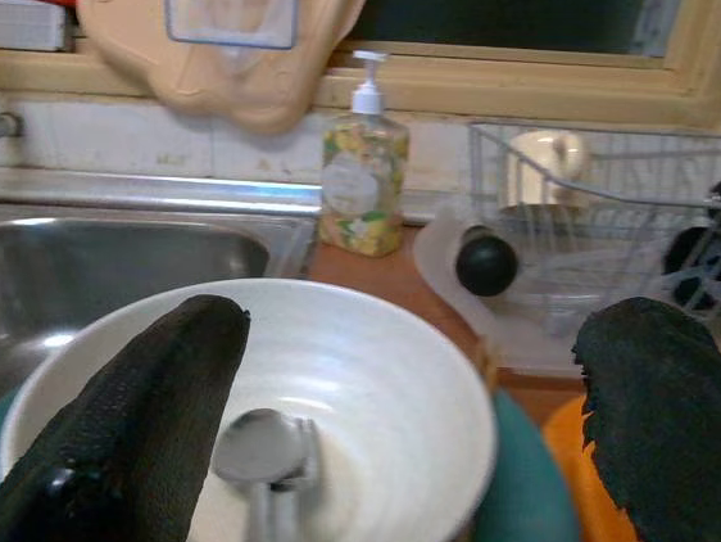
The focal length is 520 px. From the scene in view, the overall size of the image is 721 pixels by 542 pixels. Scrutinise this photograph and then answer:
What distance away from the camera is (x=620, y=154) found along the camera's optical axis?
555mm

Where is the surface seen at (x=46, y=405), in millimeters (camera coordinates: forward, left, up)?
(178, 106, -46)

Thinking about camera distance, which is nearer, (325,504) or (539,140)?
(325,504)

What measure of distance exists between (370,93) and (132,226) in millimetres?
278

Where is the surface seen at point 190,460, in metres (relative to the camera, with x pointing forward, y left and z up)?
(0.079, 0.026, -0.029)

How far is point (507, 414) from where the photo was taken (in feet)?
0.791

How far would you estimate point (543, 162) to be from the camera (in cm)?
45.9

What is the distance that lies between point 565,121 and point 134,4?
0.468 meters

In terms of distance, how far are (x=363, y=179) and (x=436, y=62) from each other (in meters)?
0.213

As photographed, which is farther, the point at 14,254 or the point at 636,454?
the point at 14,254

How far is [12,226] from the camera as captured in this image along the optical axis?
20.76 inches

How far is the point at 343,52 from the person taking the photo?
572 millimetres

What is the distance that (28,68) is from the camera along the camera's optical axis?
0.580m

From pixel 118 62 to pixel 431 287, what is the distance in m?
0.424

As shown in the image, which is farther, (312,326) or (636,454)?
(312,326)

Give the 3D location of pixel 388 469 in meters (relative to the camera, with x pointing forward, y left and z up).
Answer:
(0.212, -0.011, -0.081)

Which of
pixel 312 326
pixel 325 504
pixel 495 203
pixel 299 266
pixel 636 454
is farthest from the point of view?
pixel 495 203

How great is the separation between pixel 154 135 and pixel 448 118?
0.330m

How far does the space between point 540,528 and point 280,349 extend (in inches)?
5.38

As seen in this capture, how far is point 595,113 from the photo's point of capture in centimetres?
55.3

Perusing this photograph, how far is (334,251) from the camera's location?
0.493 m

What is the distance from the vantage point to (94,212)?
55.5 cm

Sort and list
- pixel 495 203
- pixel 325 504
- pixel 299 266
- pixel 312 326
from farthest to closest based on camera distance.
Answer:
pixel 495 203, pixel 299 266, pixel 312 326, pixel 325 504
